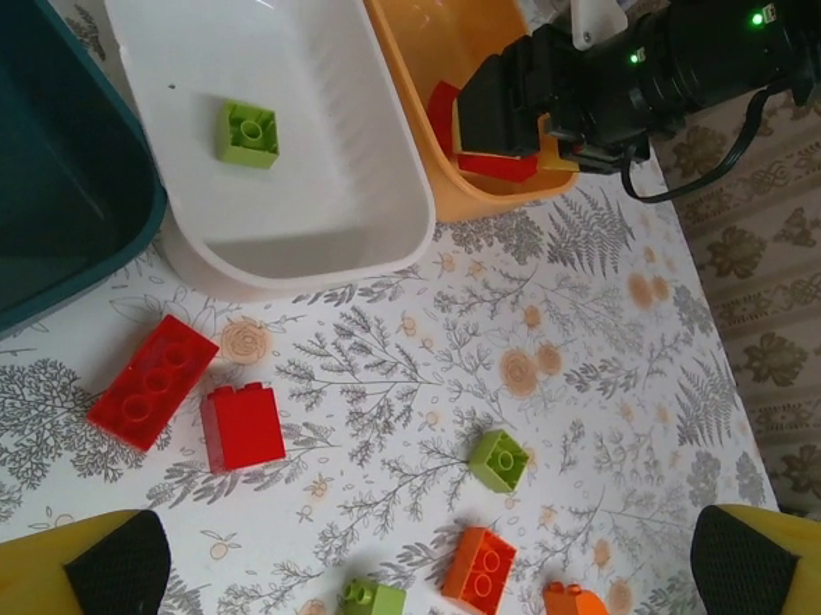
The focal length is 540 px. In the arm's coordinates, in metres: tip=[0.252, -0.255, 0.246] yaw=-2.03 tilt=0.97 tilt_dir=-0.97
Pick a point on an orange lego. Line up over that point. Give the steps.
Orange lego: pixel (477, 571)
Spot straight below the gripper: (167, 536)
Error right in the picture: about 0.185 m
Error up in the picture: about -0.023 m
Picture right, in the arm's axes = (cos(yaw), sin(yaw)) = (cos(-2.03), sin(-2.03)) = (-0.443, -0.896)
Picture up, in the arm's axes = (-sin(yaw), cos(yaw)) = (0.896, -0.443)
Move = error right * picture right + error up * picture up = 0.185 * (-0.443, -0.896) + (-0.023) * (0.896, -0.443) = (-0.103, -0.156) m
Goal = tip + move = (0.252, -0.255) + (-0.103, -0.156) = (0.149, -0.411) m
Distance to move = sqrt((-0.103)^2 + (-0.156)^2) = 0.187 m
Lined up before moving (within 0.02 m)? 0.187 >= 0.02, so no
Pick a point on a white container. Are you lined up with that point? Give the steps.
White container: pixel (386, 195)
Spot straight below the gripper: (167, 536)
Error right in the picture: about 0.102 m
Error up in the picture: about 0.214 m
Picture right, in the arm's axes = (cos(yaw), sin(yaw)) = (cos(-2.03), sin(-2.03)) = (-0.443, -0.896)
Picture up, in the arm's axes = (-sin(yaw), cos(yaw)) = (0.896, -0.443)
Move = error right * picture right + error up * picture up = 0.102 * (-0.443, -0.896) + 0.214 * (0.896, -0.443) = (0.147, -0.186) m
Goal = tip + move = (0.252, -0.255) + (0.147, -0.186) = (0.399, -0.441) m
Distance to move = sqrt(0.147^2 + (-0.186)^2) = 0.237 m
Lined up (within 0.02 m)? 0.237 >= 0.02, so no
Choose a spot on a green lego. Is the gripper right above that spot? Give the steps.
Green lego: pixel (249, 134)
Spot straight below the gripper: (167, 536)
Error right in the picture: about 0.011 m
Error up in the picture: about 0.235 m
Picture right, in the arm's axes = (cos(yaw), sin(yaw)) = (cos(-2.03), sin(-2.03)) = (-0.443, -0.896)
Picture up, in the arm's axes = (-sin(yaw), cos(yaw)) = (0.896, -0.443)
Move = error right * picture right + error up * picture up = 0.011 * (-0.443, -0.896) + 0.235 * (0.896, -0.443) = (0.206, -0.114) m
Goal = tip + move = (0.252, -0.255) + (0.206, -0.114) = (0.458, -0.369) m
Distance to move = sqrt(0.206^2 + (-0.114)^2) = 0.235 m
Lined up (within 0.02 m)? 0.235 >= 0.02, so no
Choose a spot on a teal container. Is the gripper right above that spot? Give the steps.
Teal container: pixel (52, 209)
Spot straight below the gripper: (167, 536)
Error right in the picture: about -0.079 m
Error up in the picture: about 0.160 m
Picture right, in the arm's axes = (cos(yaw), sin(yaw)) = (cos(-2.03), sin(-2.03)) = (-0.443, -0.896)
Picture up, in the arm's axes = (-sin(yaw), cos(yaw)) = (0.896, -0.443)
Move = error right * picture right + error up * picture up = -0.079 * (-0.443, -0.896) + 0.160 * (0.896, -0.443) = (0.178, 0.000) m
Goal = tip + move = (0.252, -0.255) + (0.178, 0.000) = (0.430, -0.255) m
Distance to move = sqrt(0.178^2 + 0.000^2) = 0.178 m
Lined up (within 0.02 m)? 0.178 >= 0.02, so no
